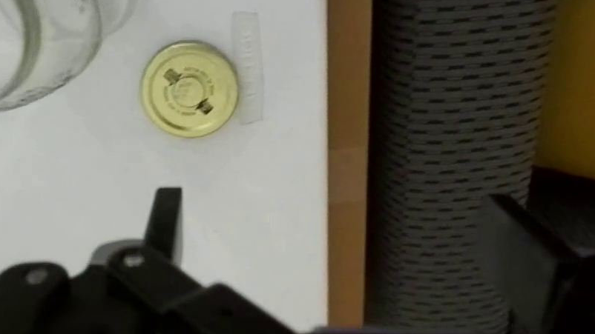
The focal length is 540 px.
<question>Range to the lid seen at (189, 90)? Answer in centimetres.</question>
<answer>Around 35.6 cm.</answer>
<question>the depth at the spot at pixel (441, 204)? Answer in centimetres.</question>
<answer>It's roughly 48.6 cm from the lens.</answer>
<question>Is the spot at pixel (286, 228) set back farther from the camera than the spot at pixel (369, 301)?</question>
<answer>no</answer>
